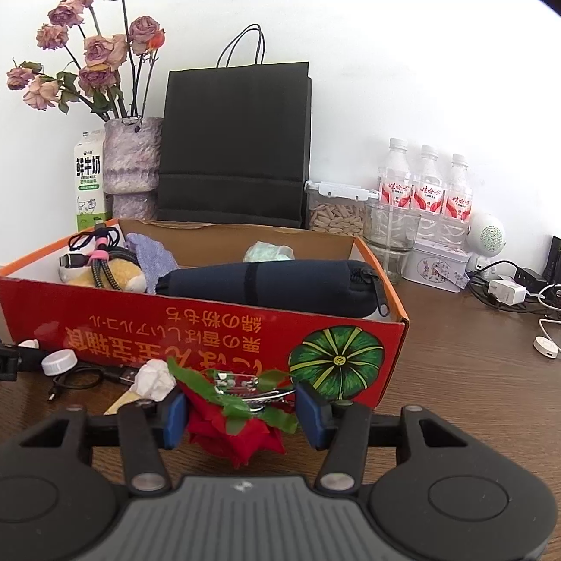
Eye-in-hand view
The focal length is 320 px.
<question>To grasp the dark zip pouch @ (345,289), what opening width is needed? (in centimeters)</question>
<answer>The dark zip pouch @ (345,289): about 2.6 cm.</answer>
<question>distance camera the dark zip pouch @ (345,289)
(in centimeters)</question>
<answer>Its depth is about 16.0 cm.</answer>
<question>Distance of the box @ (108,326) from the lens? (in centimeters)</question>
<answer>Depth: 21.2 cm.</answer>
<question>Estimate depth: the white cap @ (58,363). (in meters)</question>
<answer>It's about 0.213 m away.</answer>
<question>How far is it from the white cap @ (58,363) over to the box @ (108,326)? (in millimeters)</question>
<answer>Roughly 54 mm.</answer>
